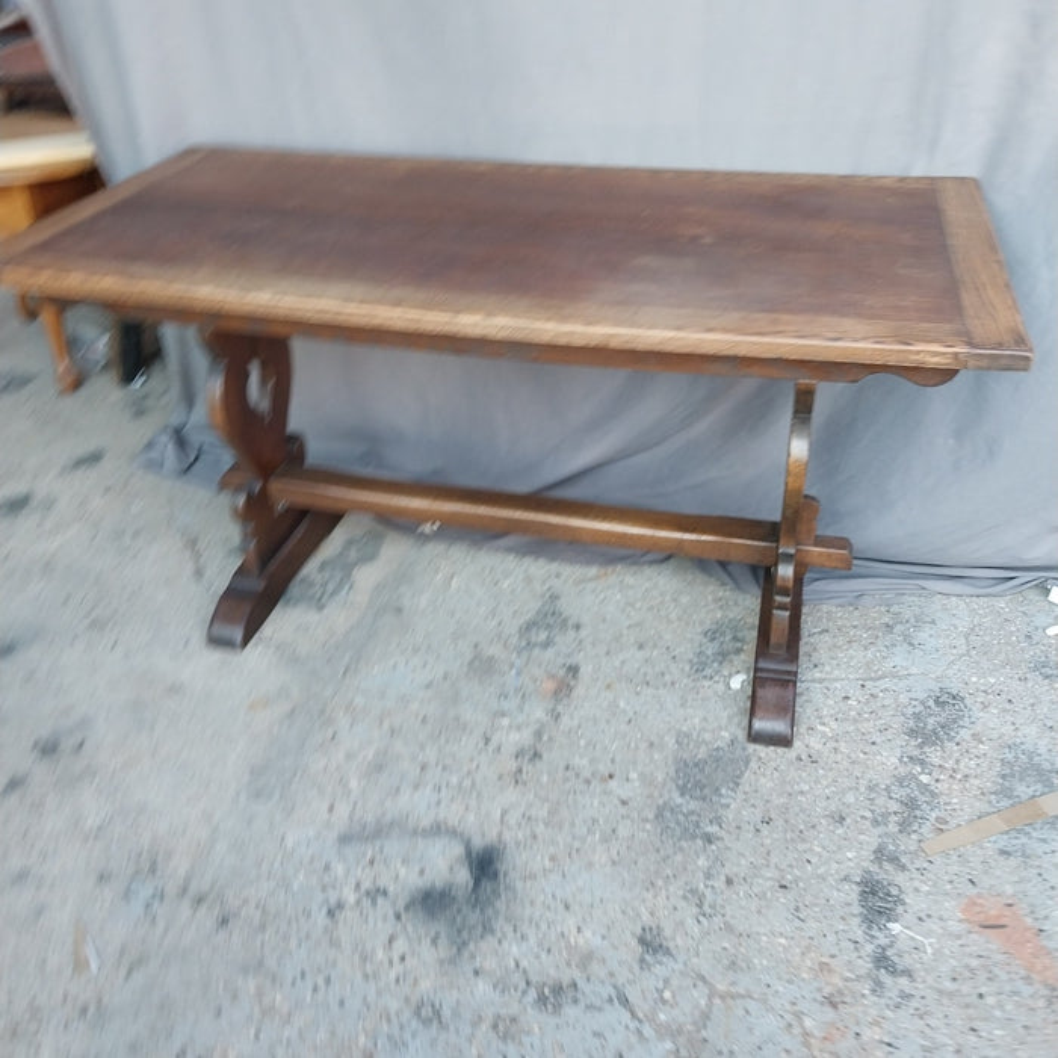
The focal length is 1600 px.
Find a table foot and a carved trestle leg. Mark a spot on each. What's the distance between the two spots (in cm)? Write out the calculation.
Table foot: at (266, 581), depth: about 317.6 cm
Carved trestle leg: at (783, 591), depth: about 290.5 cm
Gap across the image: about 98.5 cm
Depth gap = 317.6 - 290.5 = 27.1 cm
Distance = sqrt(gap across the image^2 + depth gap^2) = sqrt(98.5^2 + 27.1^2) = 102.2 cm
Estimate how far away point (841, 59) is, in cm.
280.5
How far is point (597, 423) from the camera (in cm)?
335.5
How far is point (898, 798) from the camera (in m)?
2.759
